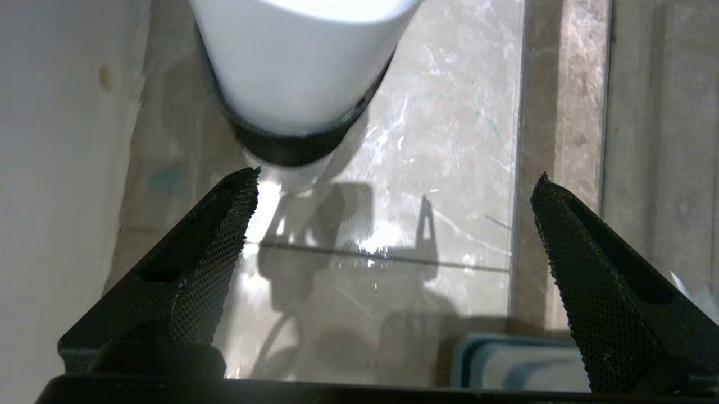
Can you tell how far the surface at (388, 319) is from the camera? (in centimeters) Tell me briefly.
The camera sees the surface at (388, 319) at a depth of 28.5 centimeters.
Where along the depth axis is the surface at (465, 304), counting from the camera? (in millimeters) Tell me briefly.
Relative to the camera, the surface at (465, 304) sits at a depth of 301 millimeters.
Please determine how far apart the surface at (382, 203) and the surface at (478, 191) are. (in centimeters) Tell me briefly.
The distance separating the surface at (382, 203) and the surface at (478, 191) is roughly 8.9 centimeters.
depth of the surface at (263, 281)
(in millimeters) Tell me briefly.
From the lens, the surface at (263, 281) is about 267 millimeters away.
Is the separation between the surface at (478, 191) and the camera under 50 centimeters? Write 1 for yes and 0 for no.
1
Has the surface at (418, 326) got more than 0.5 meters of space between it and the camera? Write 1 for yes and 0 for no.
0
